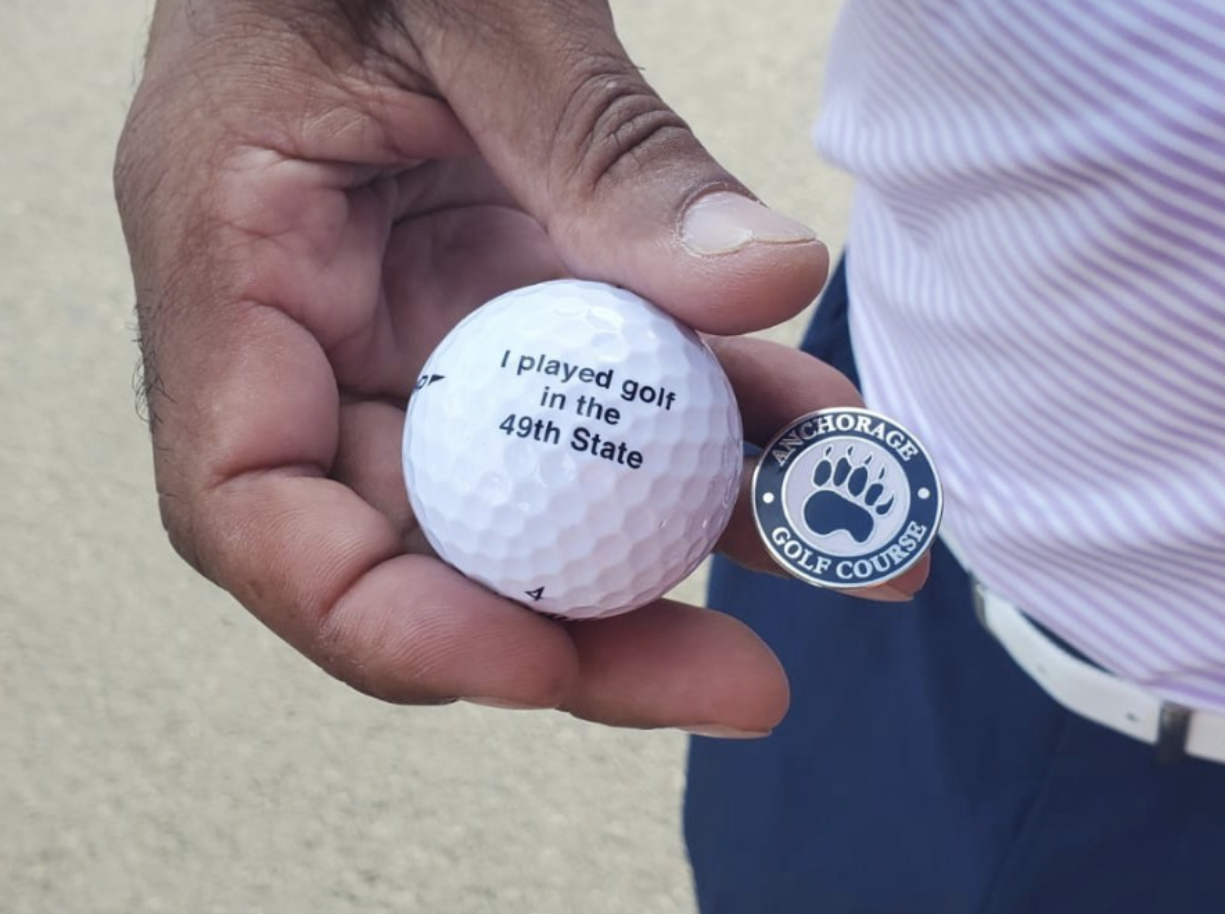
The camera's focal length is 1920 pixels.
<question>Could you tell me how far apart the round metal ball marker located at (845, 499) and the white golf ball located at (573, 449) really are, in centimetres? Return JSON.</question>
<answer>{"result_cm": 3.6}</answer>
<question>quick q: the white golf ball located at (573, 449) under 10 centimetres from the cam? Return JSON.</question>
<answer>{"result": false}</answer>
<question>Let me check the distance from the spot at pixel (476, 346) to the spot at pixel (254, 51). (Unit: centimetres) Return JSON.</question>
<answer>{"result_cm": 5.6}</answer>
